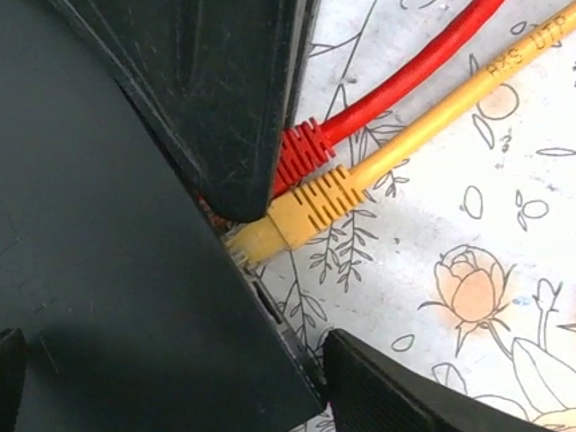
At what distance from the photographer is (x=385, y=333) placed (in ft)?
0.507

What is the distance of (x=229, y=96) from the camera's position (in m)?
0.127

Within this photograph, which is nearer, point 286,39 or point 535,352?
point 286,39

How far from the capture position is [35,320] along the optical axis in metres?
0.140

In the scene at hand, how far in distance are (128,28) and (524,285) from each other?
4.42 inches

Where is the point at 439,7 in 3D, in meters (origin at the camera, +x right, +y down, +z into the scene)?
(0.038, -0.053, 0.161)

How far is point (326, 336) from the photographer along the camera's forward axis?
0.148 meters

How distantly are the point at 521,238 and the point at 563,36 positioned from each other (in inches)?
1.95

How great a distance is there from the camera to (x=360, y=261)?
15.7 centimetres

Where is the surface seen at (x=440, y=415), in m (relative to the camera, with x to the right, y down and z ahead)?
(0.023, 0.031, 0.091)

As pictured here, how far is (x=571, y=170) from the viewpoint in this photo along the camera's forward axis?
0.503 feet

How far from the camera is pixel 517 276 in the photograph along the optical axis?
152 mm

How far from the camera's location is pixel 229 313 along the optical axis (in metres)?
0.134

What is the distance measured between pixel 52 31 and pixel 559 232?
13.7 centimetres

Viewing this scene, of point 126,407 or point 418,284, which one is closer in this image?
point 126,407

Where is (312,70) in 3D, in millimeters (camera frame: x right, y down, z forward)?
(6, -39, 164)

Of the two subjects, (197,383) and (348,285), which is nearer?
(197,383)

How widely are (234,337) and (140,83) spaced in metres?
0.062

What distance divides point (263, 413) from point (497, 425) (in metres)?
0.058

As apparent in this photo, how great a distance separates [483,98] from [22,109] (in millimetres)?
119

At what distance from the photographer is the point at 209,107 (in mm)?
129
